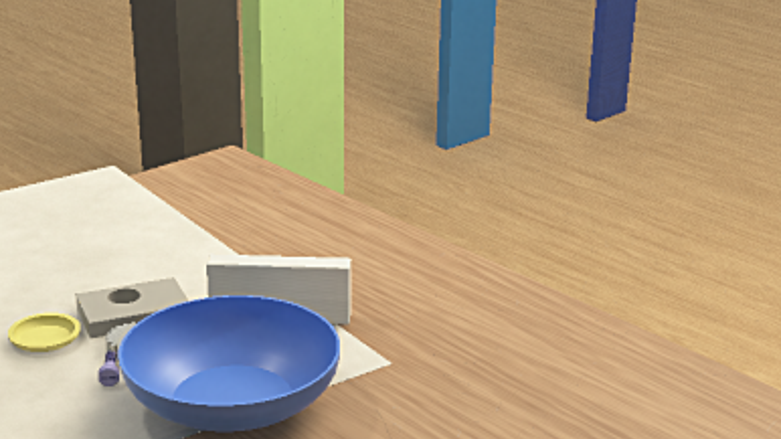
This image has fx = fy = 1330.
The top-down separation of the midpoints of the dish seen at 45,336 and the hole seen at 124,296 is 7 centimetres.
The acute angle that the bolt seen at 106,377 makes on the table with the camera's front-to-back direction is 8 deg.
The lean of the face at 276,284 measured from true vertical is 0 deg.
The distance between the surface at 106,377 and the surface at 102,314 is 8 centimetres.
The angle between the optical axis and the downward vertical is 66 deg.
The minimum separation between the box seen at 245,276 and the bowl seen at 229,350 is 4 centimetres.
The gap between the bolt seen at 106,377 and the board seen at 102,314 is 4 centimetres.
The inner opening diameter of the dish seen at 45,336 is 4 centimetres.
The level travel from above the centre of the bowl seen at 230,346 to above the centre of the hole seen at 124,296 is 16 centimetres.
